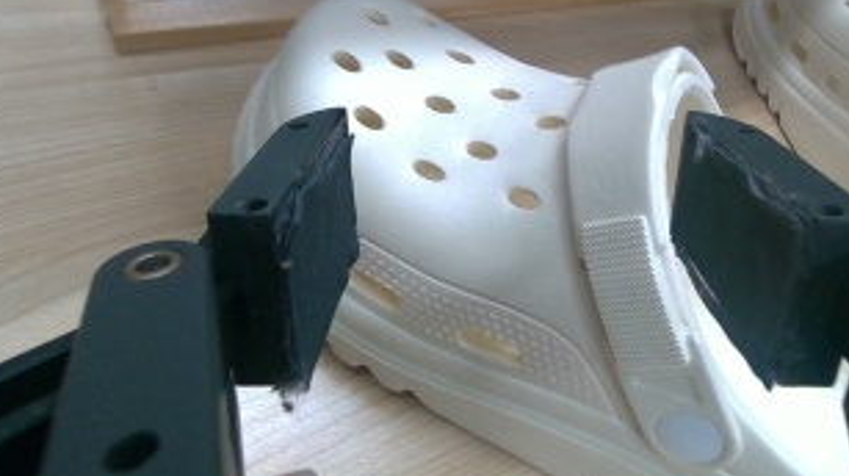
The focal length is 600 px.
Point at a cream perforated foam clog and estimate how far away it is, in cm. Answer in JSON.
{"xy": [521, 311], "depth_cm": 15.4}
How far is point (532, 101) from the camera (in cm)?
18.2
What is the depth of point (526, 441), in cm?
17.3
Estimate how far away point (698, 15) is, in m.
0.415
